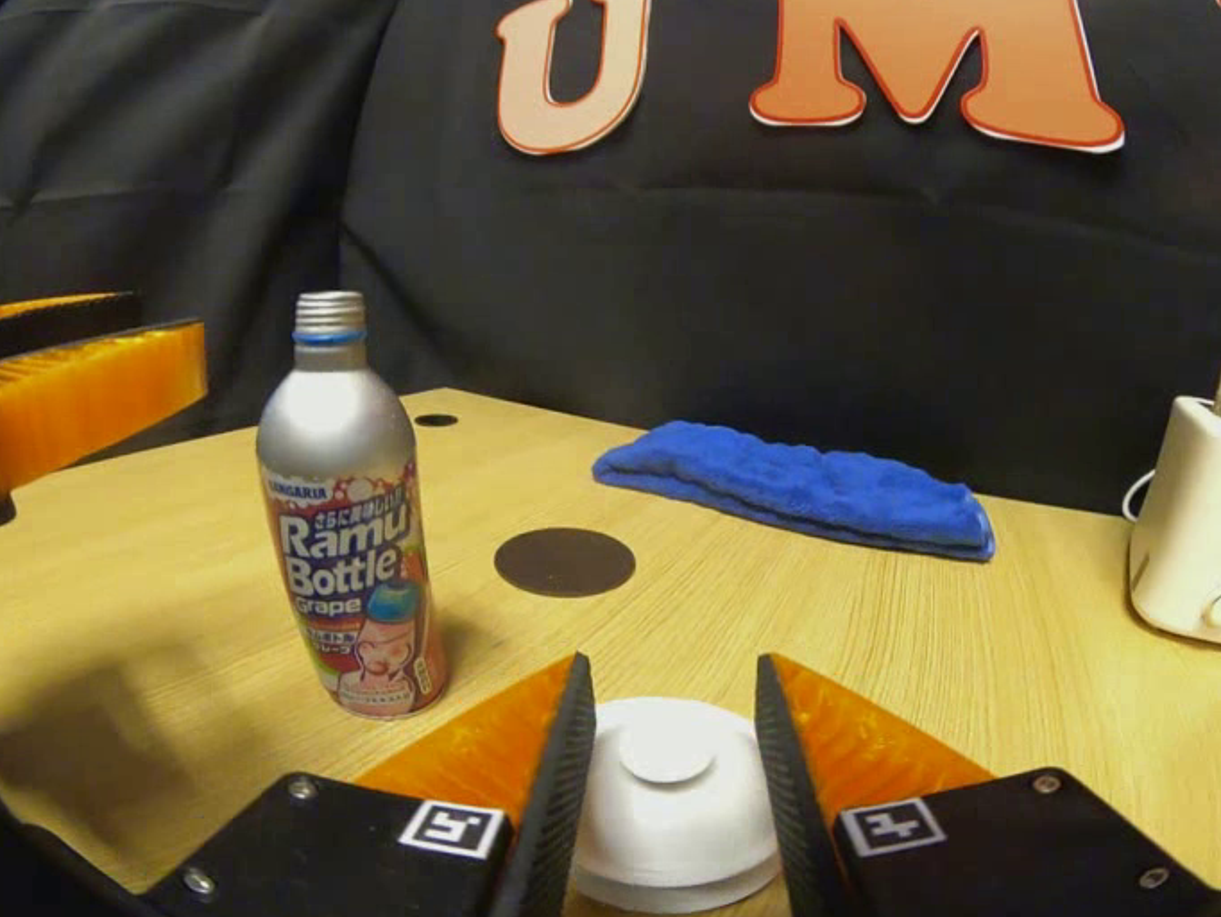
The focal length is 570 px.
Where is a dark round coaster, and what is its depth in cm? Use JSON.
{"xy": [563, 561], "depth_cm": 37.6}
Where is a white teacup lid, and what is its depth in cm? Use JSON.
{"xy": [670, 805], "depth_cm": 10.1}
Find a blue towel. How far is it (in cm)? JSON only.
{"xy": [795, 491], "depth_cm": 46.4}
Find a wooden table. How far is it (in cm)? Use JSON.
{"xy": [1039, 654], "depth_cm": 25.7}
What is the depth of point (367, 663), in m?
0.191
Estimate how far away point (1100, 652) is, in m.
0.245
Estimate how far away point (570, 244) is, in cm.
65.8
